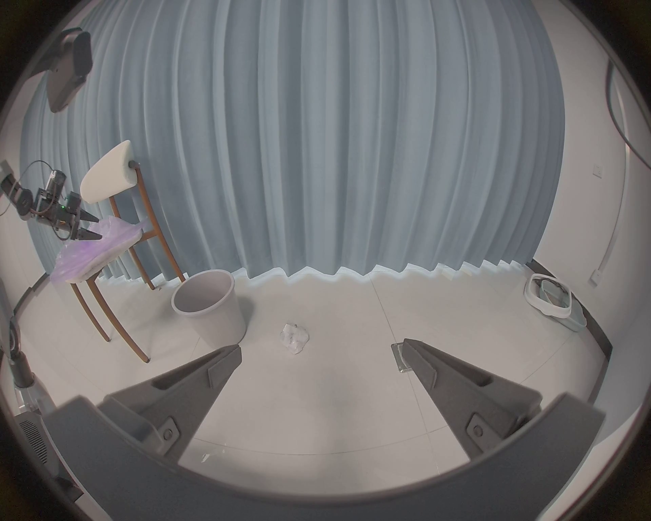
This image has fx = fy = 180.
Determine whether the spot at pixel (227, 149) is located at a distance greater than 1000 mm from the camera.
no
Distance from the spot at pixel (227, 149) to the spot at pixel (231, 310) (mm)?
585 mm
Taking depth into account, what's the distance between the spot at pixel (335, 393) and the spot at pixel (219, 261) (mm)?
809 mm
